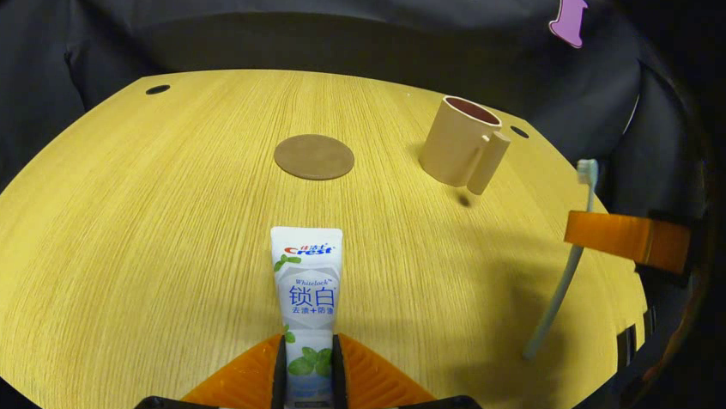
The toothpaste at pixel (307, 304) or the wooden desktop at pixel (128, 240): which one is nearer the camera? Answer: I'd say the toothpaste.
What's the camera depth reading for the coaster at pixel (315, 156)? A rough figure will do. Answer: It's about 28 centimeters away.
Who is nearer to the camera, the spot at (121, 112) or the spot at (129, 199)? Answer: The spot at (129, 199) is closest.
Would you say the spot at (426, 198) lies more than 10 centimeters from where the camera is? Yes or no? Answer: yes
